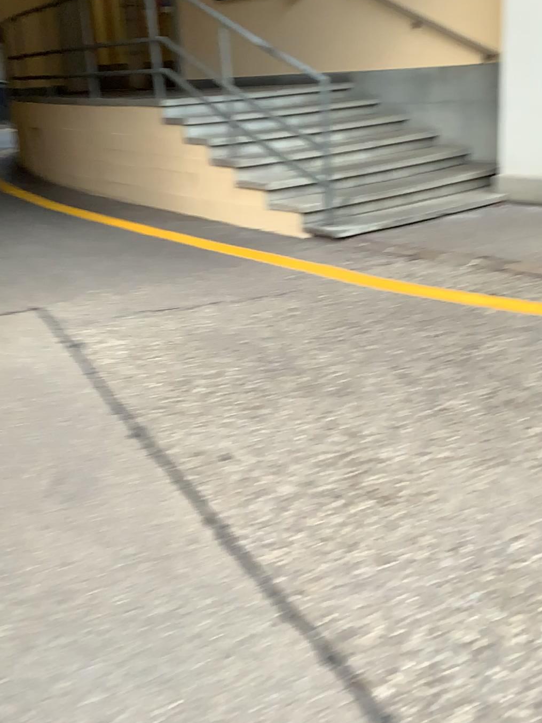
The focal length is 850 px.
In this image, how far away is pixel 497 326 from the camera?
13.3 feet

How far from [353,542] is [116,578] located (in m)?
0.67

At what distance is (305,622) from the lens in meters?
2.17

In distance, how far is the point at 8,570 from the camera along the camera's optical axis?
2.41 meters

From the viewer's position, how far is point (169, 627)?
2171 mm

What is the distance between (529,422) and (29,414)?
189cm

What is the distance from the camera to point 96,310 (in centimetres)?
438

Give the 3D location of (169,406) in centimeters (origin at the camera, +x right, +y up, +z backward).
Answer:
(-40, -17, -333)

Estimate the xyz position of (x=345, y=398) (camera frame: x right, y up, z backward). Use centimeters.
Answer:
(29, -14, -337)

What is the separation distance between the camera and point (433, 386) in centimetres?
345

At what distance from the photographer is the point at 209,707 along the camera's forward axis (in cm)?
193

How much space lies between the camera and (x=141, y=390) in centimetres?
348

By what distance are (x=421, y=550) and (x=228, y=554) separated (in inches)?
21.2

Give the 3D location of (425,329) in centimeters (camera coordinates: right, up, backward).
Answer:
(73, 15, -404)

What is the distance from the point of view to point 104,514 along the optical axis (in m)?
2.65

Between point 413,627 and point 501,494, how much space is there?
0.69 meters
